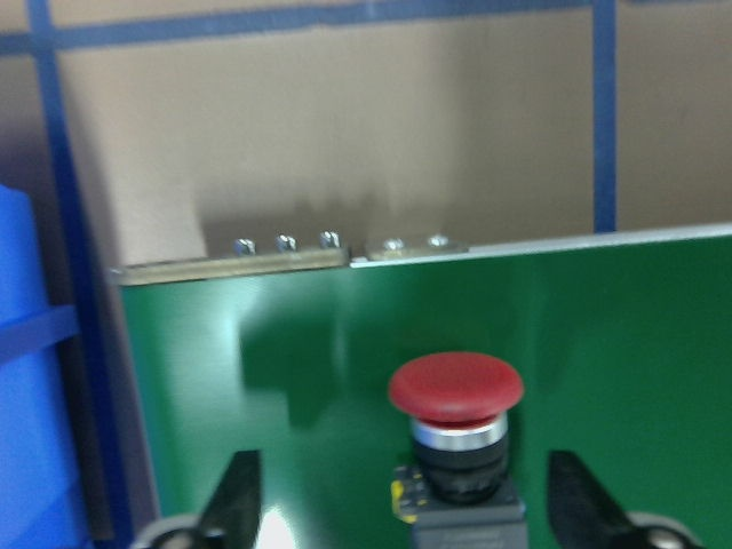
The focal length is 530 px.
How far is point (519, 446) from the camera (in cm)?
19.4
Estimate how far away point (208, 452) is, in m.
0.196
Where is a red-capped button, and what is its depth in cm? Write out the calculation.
Position in the image: (440, 388)
Opposite edges: (389, 388), (523, 388)
Apparent size = 523 - 389 = 134 px
True size: about 4.7 cm
Distance = focal length * true size / apparent size = 530 * 4.7 / 134 = 18.6 cm
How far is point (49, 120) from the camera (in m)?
0.245
